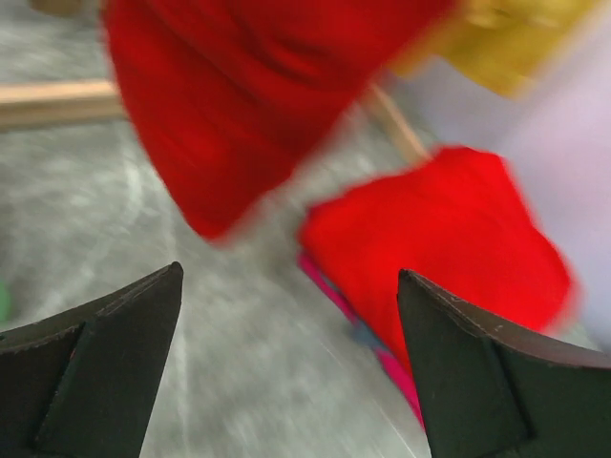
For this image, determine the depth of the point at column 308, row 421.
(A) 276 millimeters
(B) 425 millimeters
A
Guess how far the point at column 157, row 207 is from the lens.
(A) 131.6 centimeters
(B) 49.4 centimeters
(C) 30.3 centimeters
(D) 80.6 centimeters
C
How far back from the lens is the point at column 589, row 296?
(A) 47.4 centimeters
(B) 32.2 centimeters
A
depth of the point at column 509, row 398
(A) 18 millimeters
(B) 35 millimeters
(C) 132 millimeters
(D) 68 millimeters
D
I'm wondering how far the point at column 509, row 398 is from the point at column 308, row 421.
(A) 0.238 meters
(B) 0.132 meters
A
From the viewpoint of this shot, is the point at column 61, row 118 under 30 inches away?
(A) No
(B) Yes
B
